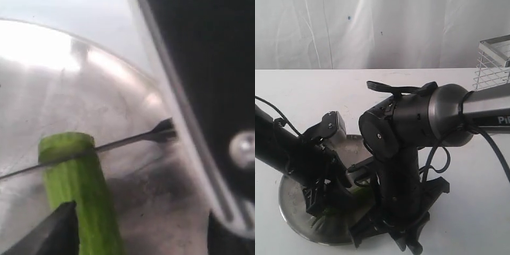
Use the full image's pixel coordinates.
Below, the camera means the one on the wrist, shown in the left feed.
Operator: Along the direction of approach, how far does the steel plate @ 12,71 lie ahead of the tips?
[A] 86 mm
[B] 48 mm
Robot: A
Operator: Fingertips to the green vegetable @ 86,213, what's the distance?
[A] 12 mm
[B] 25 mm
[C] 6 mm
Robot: B
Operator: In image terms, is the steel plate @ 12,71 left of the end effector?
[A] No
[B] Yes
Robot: B
